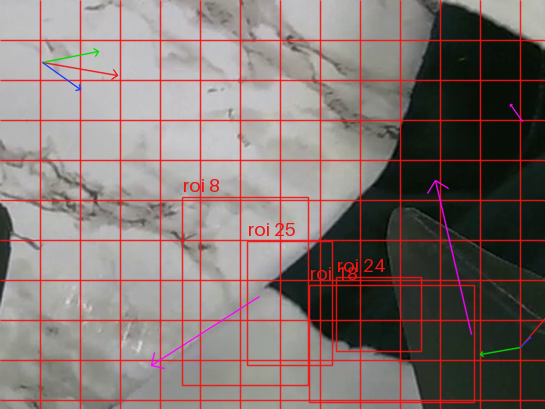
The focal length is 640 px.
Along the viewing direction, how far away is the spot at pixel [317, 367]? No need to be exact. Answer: Around 0.21 m
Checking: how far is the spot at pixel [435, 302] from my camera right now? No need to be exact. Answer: Around 0.12 m
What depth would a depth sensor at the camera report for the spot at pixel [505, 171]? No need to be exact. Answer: Around 0.23 m
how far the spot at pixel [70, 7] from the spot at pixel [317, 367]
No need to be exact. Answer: Around 0.18 m
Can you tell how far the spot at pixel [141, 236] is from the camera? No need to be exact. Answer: Around 0.24 m
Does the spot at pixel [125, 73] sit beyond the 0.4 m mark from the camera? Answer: No
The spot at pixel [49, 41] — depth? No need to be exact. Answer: Around 0.26 m
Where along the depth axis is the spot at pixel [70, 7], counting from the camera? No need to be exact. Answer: Around 0.27 m
